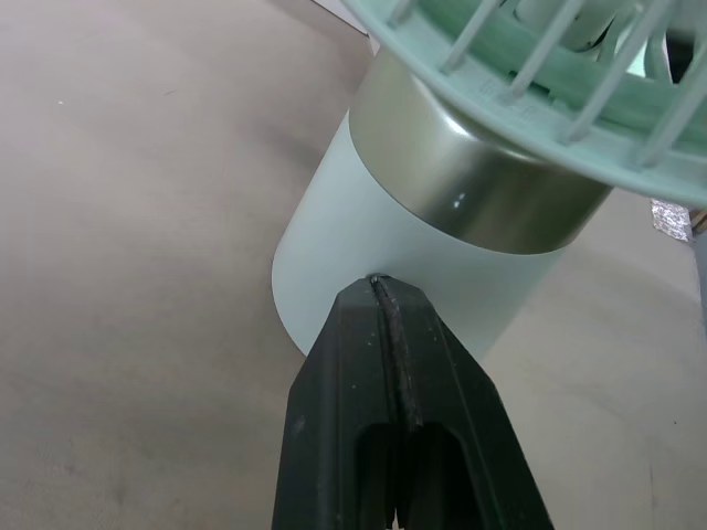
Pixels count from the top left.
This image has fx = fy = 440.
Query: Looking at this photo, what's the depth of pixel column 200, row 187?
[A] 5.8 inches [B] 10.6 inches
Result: A
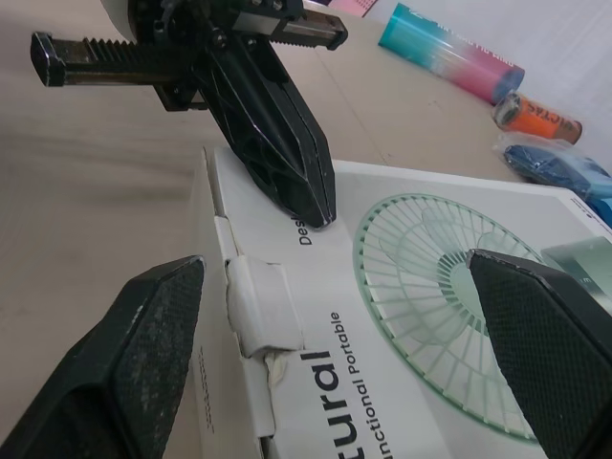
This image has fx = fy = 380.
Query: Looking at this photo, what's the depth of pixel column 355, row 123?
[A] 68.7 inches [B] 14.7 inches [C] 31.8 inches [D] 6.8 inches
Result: B
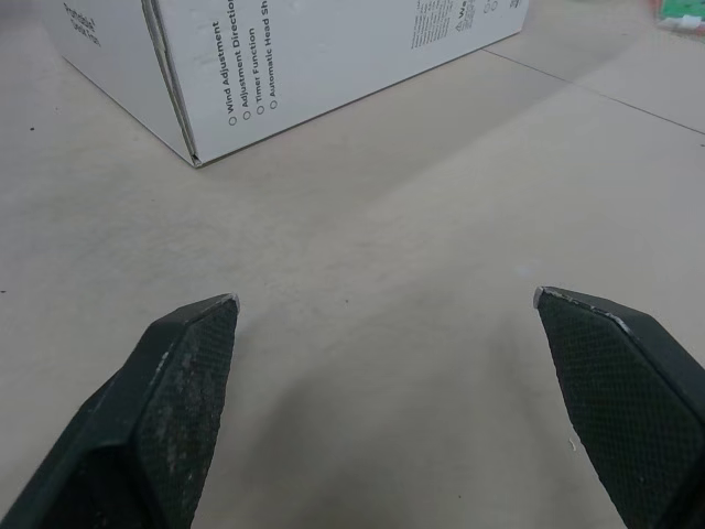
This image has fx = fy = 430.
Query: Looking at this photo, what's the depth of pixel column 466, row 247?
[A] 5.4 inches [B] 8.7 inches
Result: A
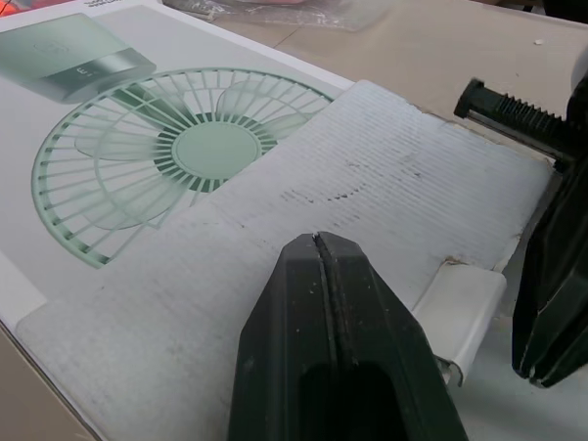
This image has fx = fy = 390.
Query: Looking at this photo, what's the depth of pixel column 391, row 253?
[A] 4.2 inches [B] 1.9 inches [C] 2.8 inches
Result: A
